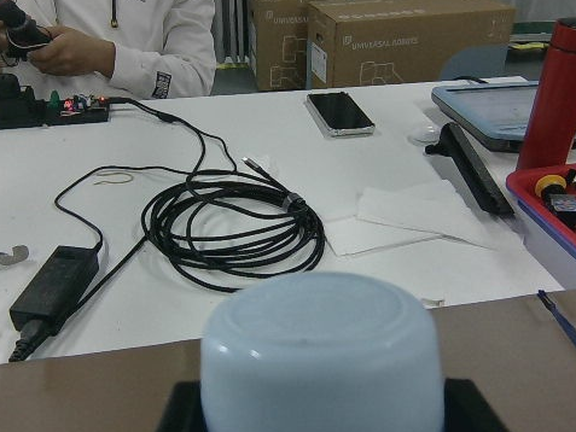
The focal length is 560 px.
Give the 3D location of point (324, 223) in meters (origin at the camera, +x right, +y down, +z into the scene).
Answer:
(0.046, 0.010, 0.713)

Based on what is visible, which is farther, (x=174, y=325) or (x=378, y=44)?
(x=378, y=44)

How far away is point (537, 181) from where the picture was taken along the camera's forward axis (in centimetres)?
74.3

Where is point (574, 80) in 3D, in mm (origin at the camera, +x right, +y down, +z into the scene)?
(363, -173, 714)

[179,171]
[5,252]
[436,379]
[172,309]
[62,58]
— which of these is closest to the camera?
[436,379]

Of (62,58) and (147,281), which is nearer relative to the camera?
(147,281)

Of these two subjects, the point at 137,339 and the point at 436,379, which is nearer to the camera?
the point at 436,379

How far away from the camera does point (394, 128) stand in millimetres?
945

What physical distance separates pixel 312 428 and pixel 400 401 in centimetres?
2.0

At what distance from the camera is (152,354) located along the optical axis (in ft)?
1.440

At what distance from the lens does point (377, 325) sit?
127mm

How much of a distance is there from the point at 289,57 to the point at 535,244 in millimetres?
2375

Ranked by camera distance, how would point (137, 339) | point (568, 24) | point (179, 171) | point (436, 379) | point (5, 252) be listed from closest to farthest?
point (436, 379) < point (137, 339) < point (5, 252) < point (568, 24) < point (179, 171)

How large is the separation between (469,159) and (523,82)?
36.5 cm

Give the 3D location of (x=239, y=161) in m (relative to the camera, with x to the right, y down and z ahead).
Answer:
(-0.073, -0.083, 0.846)

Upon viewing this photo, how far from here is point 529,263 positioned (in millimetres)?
657

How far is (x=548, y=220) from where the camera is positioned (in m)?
0.665

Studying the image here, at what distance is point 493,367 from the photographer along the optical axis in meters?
0.434

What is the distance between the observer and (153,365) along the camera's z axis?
0.430 metres

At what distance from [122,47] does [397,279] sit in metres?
0.830

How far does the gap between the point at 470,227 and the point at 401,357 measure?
62.5 cm

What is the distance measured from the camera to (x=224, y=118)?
973 millimetres

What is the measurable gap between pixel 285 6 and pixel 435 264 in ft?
7.710
